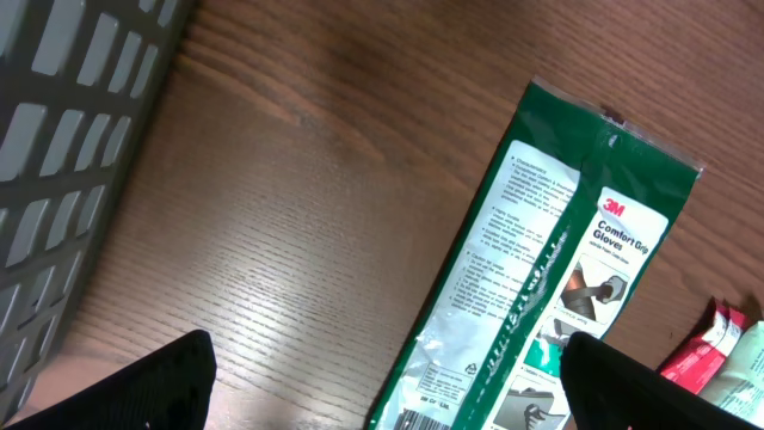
whats the distance to the long green pack seen at (581, 196) from the gripper fingers
Answer:
I'd put it at 21.0 cm.
The gray basket seen at (86, 48) closer than 25 cm to the fingertips?
Answer:
Yes.
